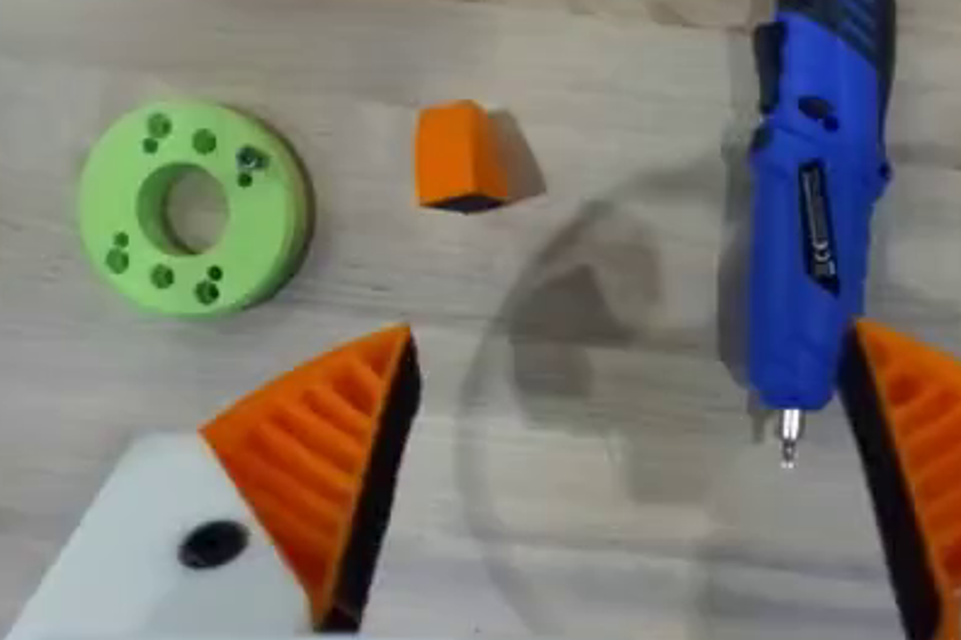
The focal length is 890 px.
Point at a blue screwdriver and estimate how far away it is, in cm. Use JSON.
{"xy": [828, 40], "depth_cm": 33.2}
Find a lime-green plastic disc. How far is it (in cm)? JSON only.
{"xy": [175, 136], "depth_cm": 35.4}
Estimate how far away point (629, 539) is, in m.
0.385
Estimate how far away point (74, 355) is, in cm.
38.2
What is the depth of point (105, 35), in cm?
37.2
